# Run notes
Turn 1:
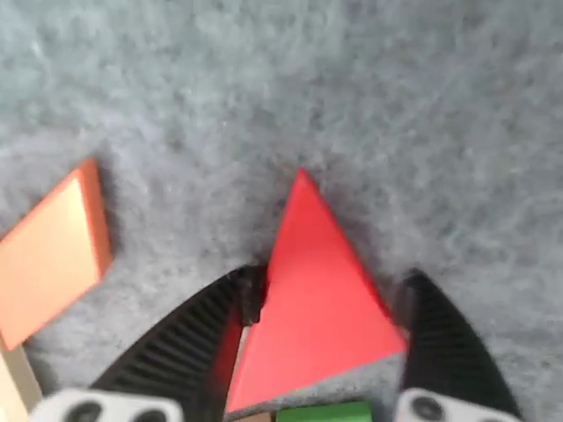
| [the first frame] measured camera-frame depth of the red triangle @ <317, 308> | 12 cm |
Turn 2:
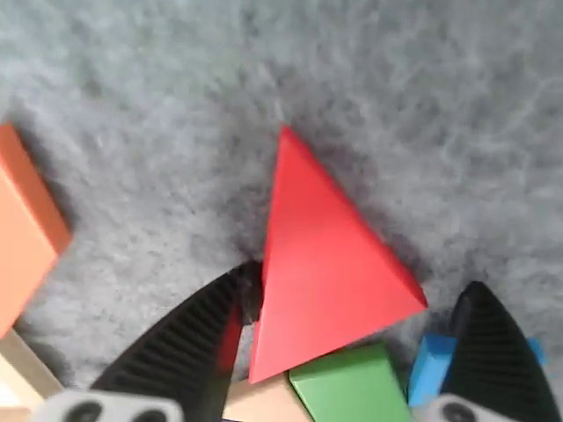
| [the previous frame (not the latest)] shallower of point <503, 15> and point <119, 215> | point <503, 15> |
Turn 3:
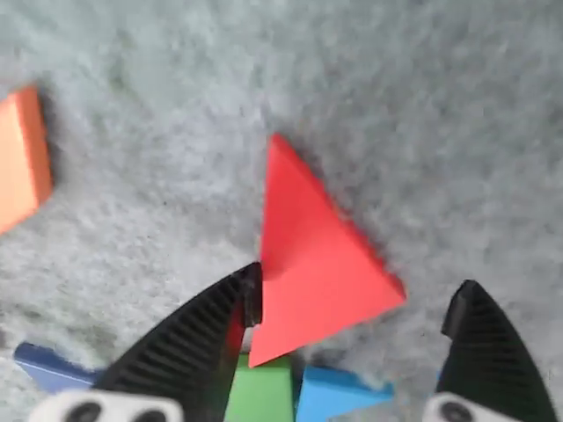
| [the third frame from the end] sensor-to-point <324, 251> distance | 11 cm |
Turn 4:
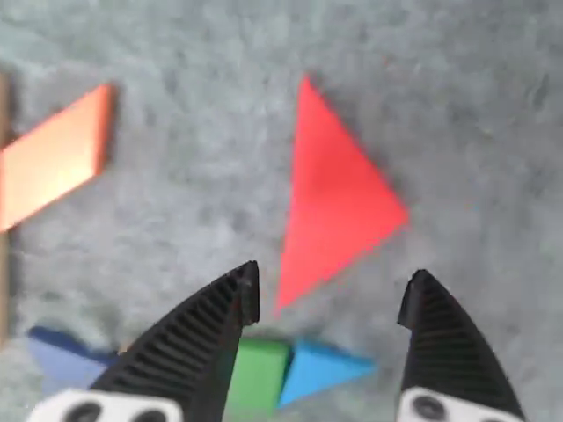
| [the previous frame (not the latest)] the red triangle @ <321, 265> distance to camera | 12 cm |
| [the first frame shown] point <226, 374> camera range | 10 cm |
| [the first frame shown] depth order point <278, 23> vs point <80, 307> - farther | point <80, 307> |
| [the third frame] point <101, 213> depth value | 13 cm |
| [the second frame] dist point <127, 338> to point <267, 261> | 7 cm |
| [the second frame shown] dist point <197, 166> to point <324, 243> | 4 cm |
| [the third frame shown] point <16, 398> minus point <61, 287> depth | 4 cm |
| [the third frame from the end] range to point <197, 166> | 10 cm |
